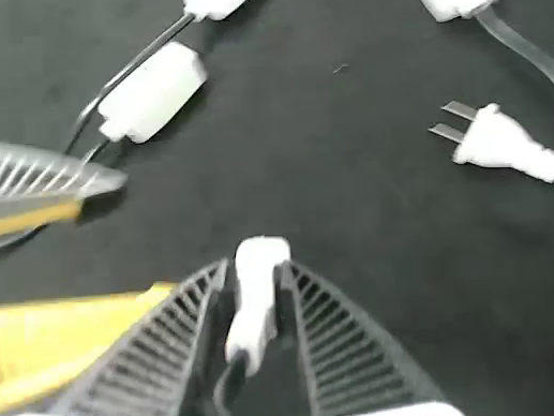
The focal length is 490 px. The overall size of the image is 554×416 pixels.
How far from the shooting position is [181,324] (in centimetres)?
10.1

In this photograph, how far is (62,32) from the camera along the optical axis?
0.979 feet

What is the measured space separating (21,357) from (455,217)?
0.518 feet

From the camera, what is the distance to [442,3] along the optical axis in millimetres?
226

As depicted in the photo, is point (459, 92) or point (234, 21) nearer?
point (459, 92)

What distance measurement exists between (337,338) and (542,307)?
11.7 cm

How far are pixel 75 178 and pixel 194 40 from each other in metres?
0.147

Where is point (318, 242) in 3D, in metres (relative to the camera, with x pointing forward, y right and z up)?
(0.206, 0.018, -0.015)

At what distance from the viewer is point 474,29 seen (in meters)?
0.225

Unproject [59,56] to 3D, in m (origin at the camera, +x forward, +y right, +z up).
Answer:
(0.291, -0.130, 0.091)

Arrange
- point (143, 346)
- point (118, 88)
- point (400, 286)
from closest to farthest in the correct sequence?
point (143, 346), point (400, 286), point (118, 88)

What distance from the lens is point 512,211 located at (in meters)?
0.191

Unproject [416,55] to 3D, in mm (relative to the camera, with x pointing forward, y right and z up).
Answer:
(228, 65, 71)

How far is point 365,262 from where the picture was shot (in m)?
0.198

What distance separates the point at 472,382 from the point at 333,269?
64mm

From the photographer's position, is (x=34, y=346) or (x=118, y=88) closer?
(x=34, y=346)

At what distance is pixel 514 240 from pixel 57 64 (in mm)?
262

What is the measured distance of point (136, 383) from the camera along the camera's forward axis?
0.084 m

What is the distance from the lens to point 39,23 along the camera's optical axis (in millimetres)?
308

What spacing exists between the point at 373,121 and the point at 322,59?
45 mm

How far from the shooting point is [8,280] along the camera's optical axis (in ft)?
0.786

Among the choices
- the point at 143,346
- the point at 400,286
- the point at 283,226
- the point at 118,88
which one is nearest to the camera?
the point at 143,346
